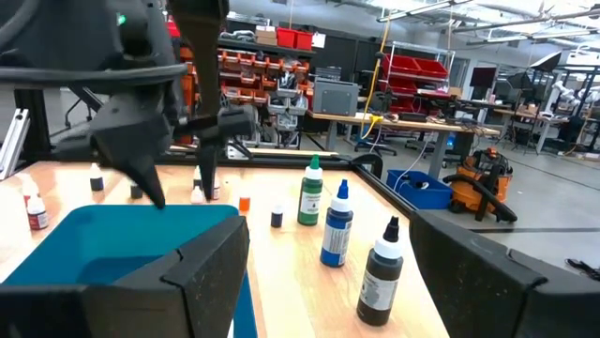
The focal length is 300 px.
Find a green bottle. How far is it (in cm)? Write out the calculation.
Pixel: (311, 189)
Opposite edges: (306, 225), (316, 155)
Span in pixels = sqrt((316 - 306)^2 + (225 - 155)^2) = 71 px
Actual span: about 11.7 cm
Distance = focal length * actual span / span in pixels = 300 * 11.7 / 71 = 49.4 cm
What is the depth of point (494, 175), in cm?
247.9
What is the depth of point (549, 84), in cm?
453.0
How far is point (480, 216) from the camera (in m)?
2.538
